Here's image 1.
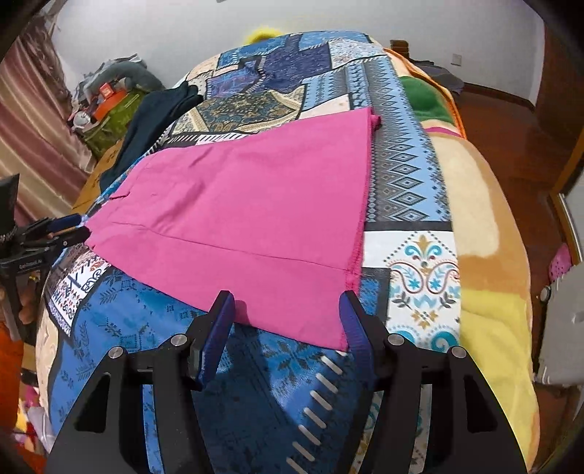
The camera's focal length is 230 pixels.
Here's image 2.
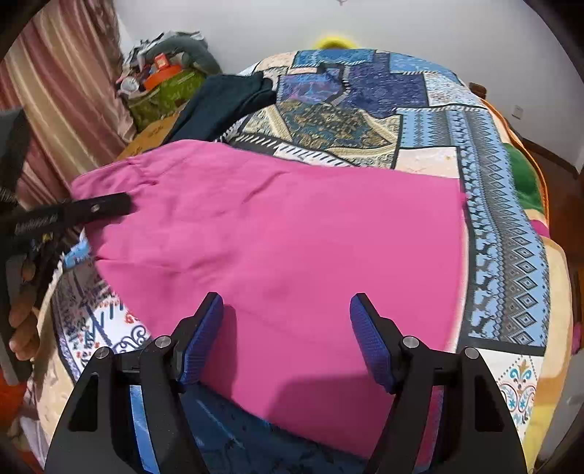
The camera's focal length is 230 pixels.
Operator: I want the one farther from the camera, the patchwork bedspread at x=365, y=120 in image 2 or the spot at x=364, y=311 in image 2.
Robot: the patchwork bedspread at x=365, y=120 in image 2
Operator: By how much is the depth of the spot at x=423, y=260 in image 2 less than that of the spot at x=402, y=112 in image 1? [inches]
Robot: 3.5 inches
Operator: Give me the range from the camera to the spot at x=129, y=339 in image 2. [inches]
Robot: about 4.0 inches
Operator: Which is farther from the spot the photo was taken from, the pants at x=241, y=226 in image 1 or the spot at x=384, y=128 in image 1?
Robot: the spot at x=384, y=128 in image 1
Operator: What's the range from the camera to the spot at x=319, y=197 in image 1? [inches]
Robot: about 6.5 inches
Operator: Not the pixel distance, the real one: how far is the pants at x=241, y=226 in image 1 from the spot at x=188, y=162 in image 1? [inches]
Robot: about 5.9 inches
